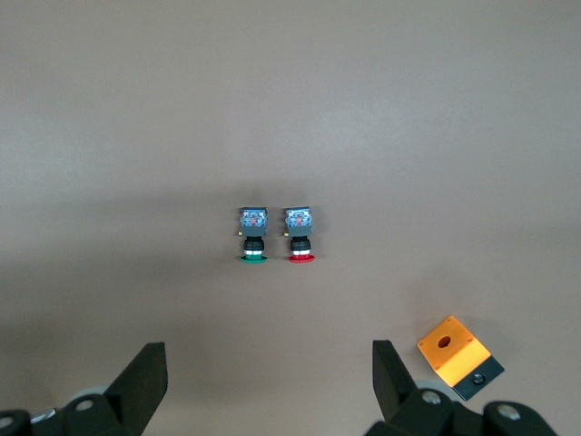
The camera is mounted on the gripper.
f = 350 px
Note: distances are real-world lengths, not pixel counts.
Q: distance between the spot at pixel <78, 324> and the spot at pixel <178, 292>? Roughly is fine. Roughly 17 cm in a straight line.
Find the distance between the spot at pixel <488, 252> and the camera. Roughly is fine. 52 cm or so.
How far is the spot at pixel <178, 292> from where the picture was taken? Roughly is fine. 53 cm or so.
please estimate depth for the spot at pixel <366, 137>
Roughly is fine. It's about 49 cm away.
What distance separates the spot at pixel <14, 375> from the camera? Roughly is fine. The spot at pixel <14, 375> sits about 55 cm away.
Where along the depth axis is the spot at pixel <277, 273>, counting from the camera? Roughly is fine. Roughly 52 cm.
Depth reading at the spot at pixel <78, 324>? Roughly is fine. Close to 54 cm.
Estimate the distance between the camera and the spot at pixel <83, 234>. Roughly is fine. 51 cm, roughly.
